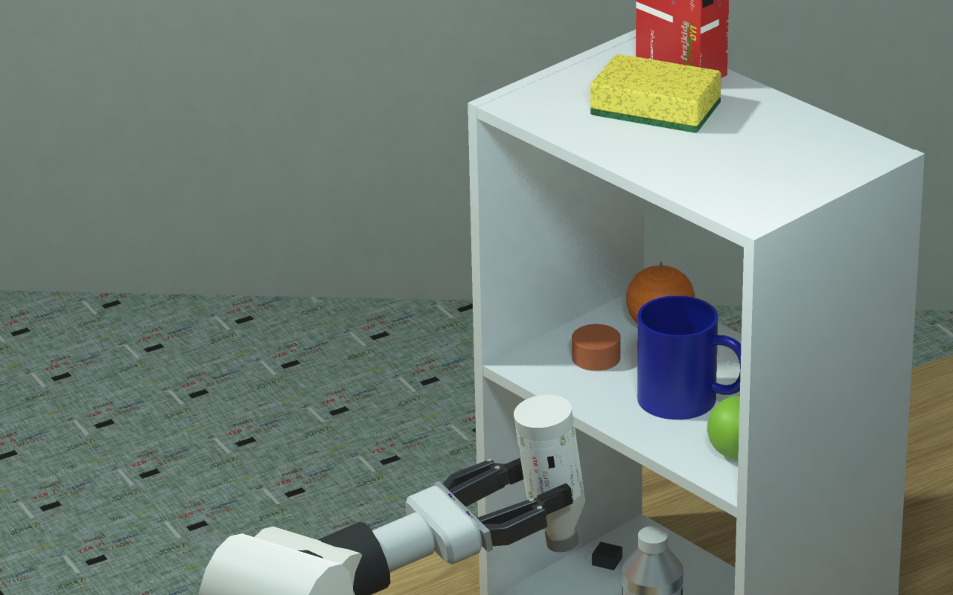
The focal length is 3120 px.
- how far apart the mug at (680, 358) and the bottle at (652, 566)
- approx 0.25 metres
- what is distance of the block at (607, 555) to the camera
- I'd estimate 3.29 metres.
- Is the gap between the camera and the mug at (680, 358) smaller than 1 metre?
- No.
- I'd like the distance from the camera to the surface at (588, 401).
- 3.05 metres, roughly.
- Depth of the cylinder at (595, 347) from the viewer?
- Estimated at 3.08 metres.
